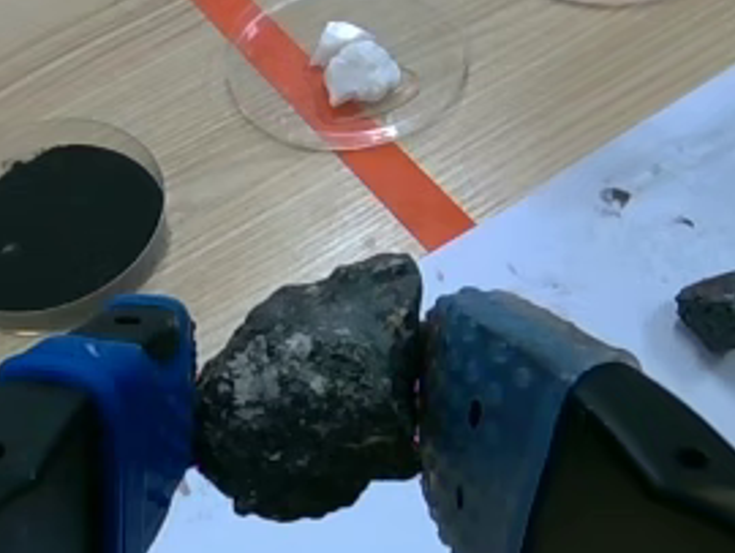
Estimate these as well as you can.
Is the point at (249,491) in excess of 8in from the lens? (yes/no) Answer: No
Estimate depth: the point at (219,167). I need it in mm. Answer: I'd say 396mm.
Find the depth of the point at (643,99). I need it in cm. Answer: Estimated at 41.1cm.
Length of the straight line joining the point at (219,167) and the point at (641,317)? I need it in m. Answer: 0.156m or so.
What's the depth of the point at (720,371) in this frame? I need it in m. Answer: The point at (720,371) sits about 0.340m away.
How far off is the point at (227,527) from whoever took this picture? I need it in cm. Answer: About 31.1cm from the camera.
